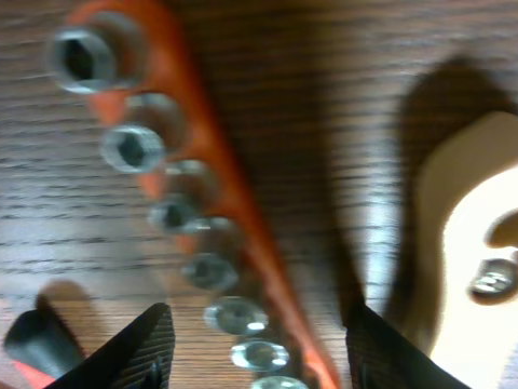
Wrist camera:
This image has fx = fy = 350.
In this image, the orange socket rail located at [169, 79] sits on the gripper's left.
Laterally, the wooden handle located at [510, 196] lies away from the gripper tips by 4.2 cm right.
